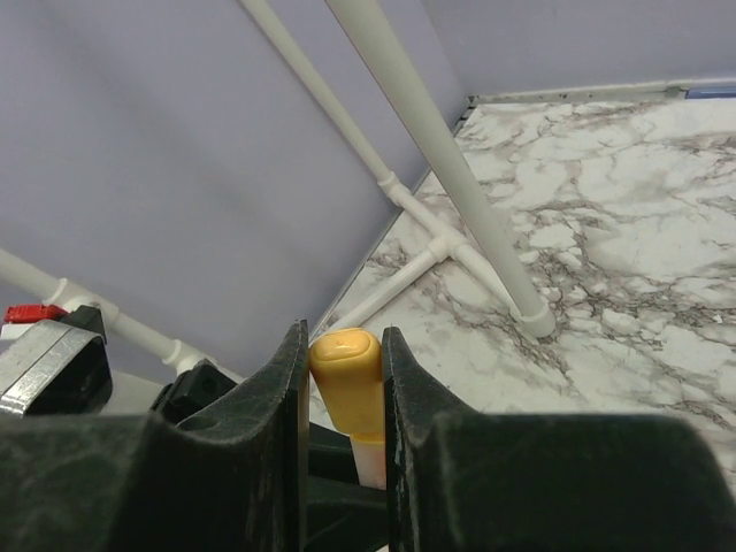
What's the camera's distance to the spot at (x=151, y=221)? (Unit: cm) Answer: 54.9 cm or so.
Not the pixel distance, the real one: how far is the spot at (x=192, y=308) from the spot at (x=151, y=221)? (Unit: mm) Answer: Straight line: 130 mm.
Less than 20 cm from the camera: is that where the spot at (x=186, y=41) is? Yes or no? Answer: no
